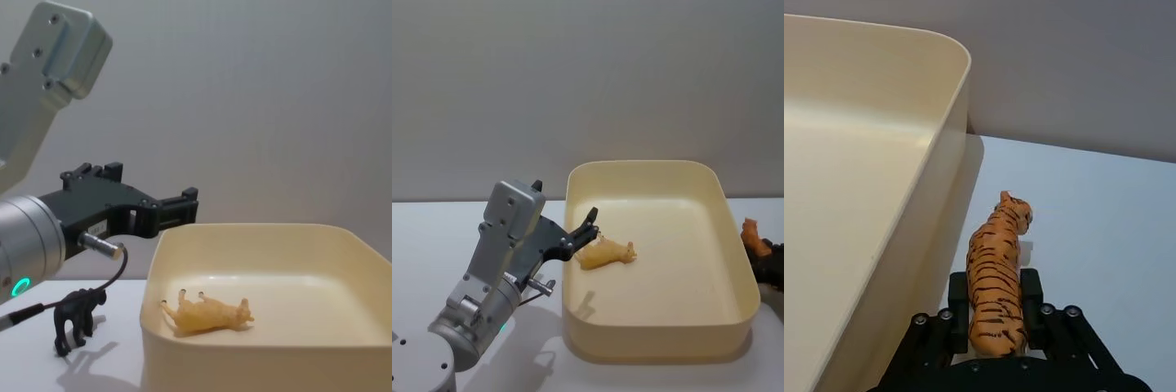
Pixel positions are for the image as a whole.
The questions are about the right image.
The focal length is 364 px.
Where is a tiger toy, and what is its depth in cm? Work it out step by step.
Position in the image: (997, 256)
Edges: (966, 273), (1019, 275)
Apparent span = √((1019 - 966)² + (275 - 273)²) = 53 px
Physical span ≈ 2.4 cm
Depth = focal length · physical span / apparent span = 364 · 2.4 / 53 = 16.5 cm
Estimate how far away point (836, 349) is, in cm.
10.3
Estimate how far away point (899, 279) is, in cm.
16.2
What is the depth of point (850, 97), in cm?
29.7
